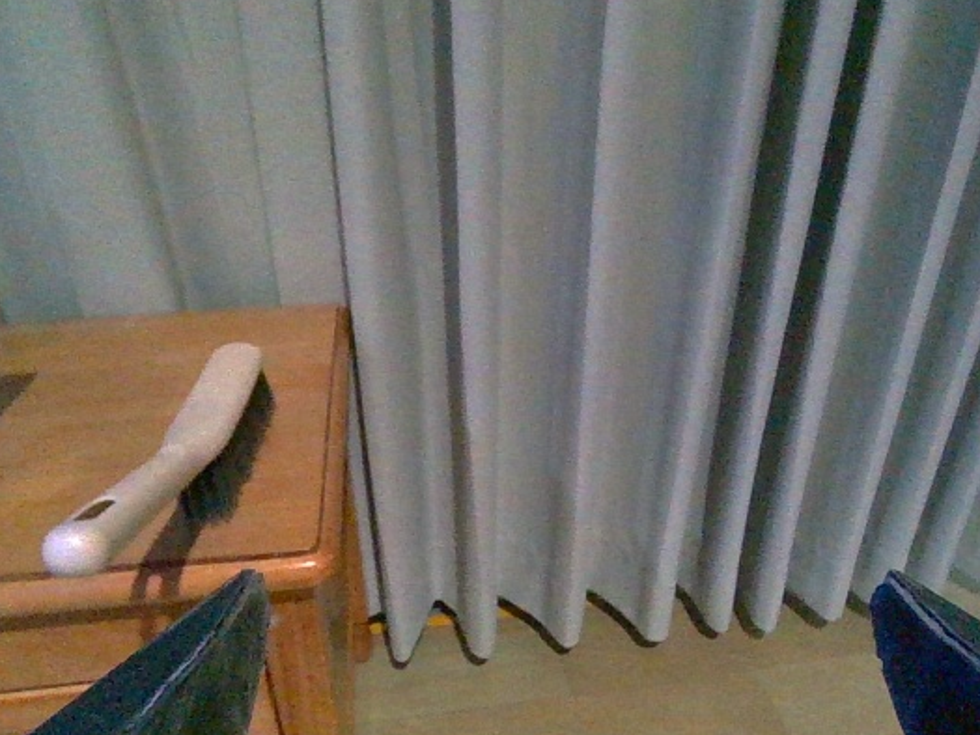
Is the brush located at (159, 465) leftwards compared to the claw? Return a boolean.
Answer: True
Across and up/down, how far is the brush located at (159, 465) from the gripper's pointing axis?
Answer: Left: 18.4 cm, then down: 13.3 cm
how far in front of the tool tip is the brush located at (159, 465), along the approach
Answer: 24.1 cm
